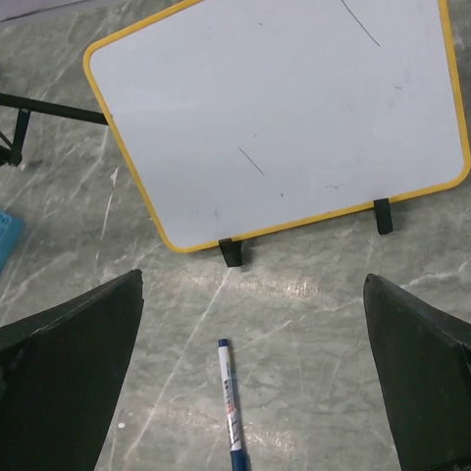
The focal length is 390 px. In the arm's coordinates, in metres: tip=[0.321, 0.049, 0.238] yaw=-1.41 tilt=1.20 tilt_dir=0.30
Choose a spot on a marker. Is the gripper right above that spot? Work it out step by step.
Marker: at (237, 456)
Where the gripper would land: (351, 322)
Error right in the image ≈ -0.109 m
Error up in the image ≈ -0.118 m
Image right, in the arm's axes = (cos(yaw), sin(yaw)) = (cos(-1.41), sin(-1.41)) = (0.160, -0.987)
Image up, in the arm's axes = (-sin(yaw), cos(yaw)) = (0.987, 0.160)
Move = error right × image right + error up × image up = -0.109 × (0.160, -0.987) + (-0.118) × (0.987, 0.160) = (-0.134, 0.089) m
Goal = tip + move = (0.321, 0.049) + (-0.134, 0.089) = (0.187, 0.138) m
Length of the move = √((-0.134)² + 0.089²) = 0.161 m
Lined up (within 0.02 m)? 0.161 ≥ 0.02, so no
